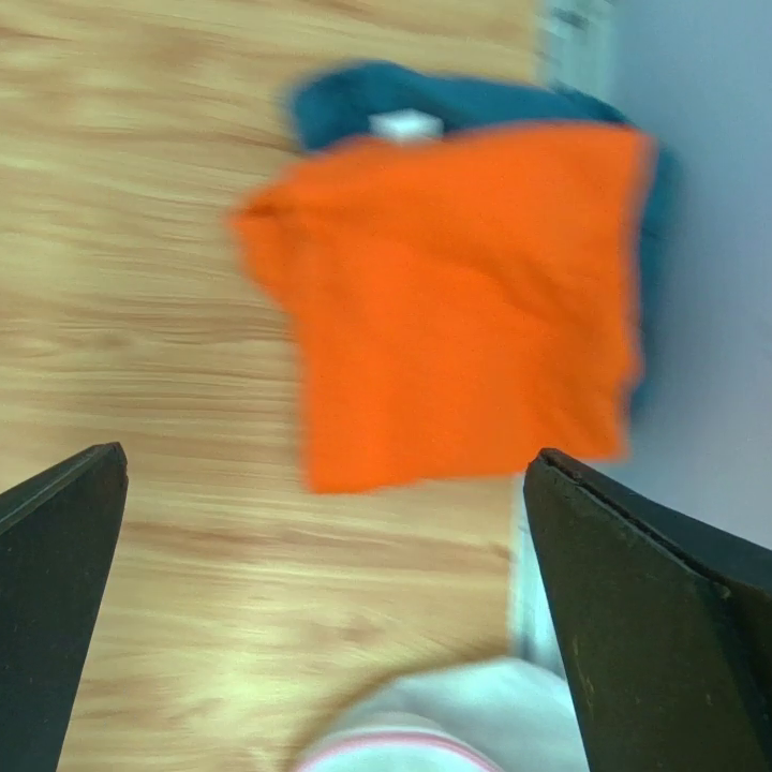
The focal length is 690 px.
**Question:** Would you say the orange cloth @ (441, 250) is less than 10cm from the gripper's fingertips? Yes or no?
**Answer:** no

